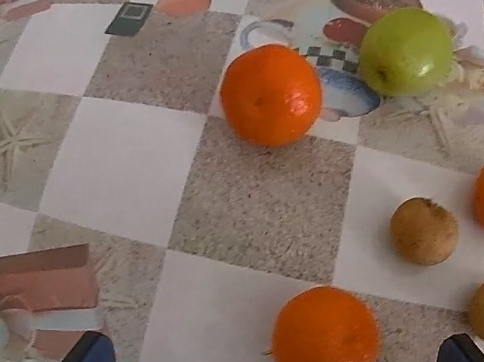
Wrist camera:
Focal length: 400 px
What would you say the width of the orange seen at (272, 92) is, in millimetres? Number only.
38
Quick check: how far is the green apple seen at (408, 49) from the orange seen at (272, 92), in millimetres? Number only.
60
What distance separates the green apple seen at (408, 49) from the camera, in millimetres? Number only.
144
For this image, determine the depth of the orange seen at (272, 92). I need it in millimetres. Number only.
138
